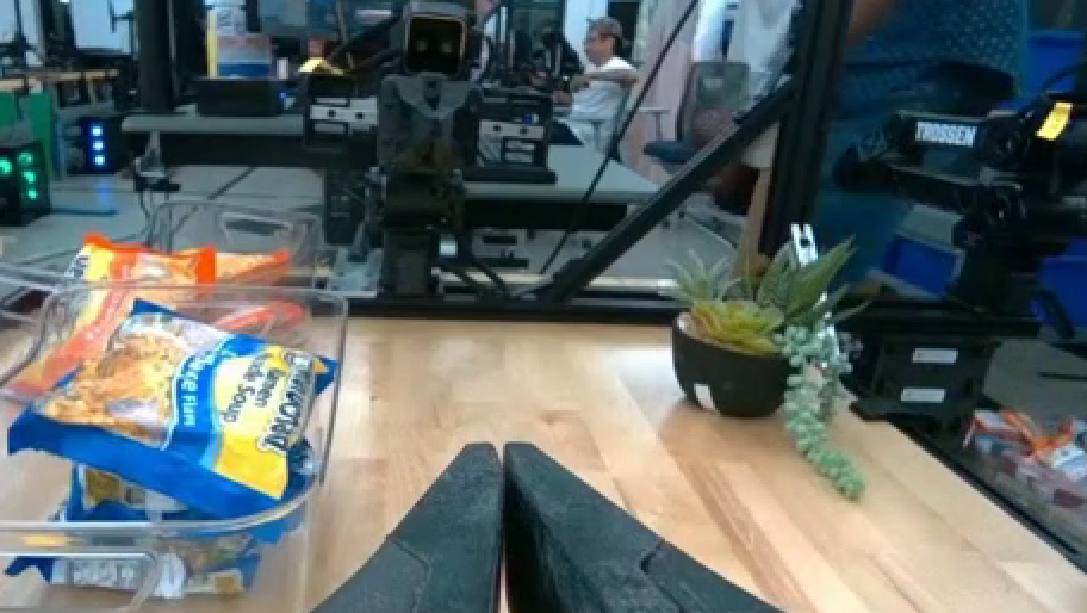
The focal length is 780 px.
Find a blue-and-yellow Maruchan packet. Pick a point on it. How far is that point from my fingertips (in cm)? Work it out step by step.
Where the fingertips would meet: at (504, 491), depth ≈ 11.0 cm
Blue-and-yellow Maruchan packet: at (179, 411), depth ≈ 33.4 cm
Forward = object depth − fingertip depth = 33.4 − 11.0 = 22.4 cm
Right of the fingertips ≈ -12.0 cm
Down from the fingertips ≈ 0.5 cm
Straight-line distance = √(forward² + right² + down²) = √(22.4² + (-12.0)² + 0.5²) = 25.4 cm
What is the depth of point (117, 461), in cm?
30.9
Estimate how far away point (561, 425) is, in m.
0.54
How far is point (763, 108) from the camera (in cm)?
69.4
